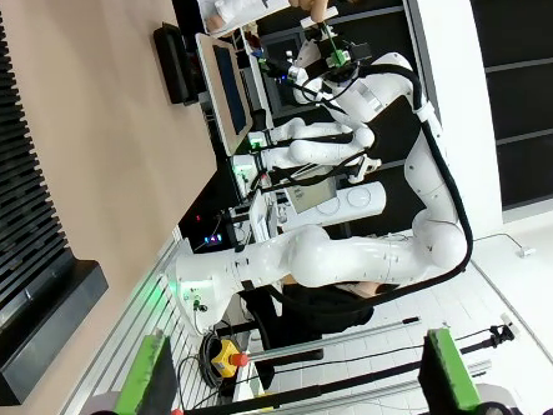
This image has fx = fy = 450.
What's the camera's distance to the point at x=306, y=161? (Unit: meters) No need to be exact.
2.2
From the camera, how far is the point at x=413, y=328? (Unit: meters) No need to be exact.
4.0
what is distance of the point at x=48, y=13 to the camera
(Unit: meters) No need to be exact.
0.5
